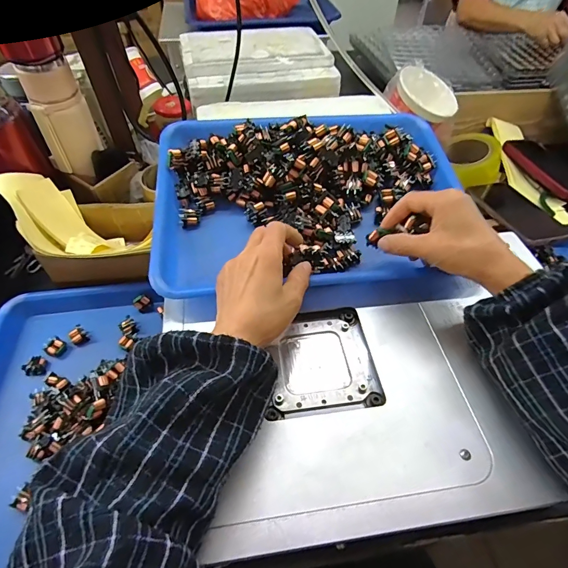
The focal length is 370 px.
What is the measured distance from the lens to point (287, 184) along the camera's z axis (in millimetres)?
401

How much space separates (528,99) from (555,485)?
801 mm

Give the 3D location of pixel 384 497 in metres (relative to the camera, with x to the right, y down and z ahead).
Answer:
(0.067, 0.143, 0.248)

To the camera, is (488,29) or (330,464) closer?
(330,464)

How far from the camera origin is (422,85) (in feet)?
2.16

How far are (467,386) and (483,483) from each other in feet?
0.24

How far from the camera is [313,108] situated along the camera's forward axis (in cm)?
56.9

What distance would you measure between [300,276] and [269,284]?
4.2 cm

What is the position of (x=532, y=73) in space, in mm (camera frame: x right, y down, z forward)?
(684, -578, 1016)

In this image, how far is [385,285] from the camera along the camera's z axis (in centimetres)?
35.4

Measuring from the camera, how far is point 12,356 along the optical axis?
1.493ft

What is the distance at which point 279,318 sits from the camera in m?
0.28

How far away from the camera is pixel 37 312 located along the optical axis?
0.50 metres

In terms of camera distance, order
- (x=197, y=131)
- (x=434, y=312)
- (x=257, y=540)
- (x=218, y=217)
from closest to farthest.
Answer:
(x=257, y=540) → (x=434, y=312) → (x=218, y=217) → (x=197, y=131)

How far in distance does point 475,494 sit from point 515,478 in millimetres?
31

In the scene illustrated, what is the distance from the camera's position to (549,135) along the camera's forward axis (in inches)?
30.14

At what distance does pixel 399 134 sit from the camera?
428 mm

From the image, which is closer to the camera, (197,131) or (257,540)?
(257,540)

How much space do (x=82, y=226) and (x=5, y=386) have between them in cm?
22.6

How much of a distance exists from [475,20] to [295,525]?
57.19 inches

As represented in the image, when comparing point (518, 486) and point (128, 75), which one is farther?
point (128, 75)

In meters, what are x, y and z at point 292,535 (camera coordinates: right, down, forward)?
(0.005, 0.158, 0.232)

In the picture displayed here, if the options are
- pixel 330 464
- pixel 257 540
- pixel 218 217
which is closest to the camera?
pixel 257 540
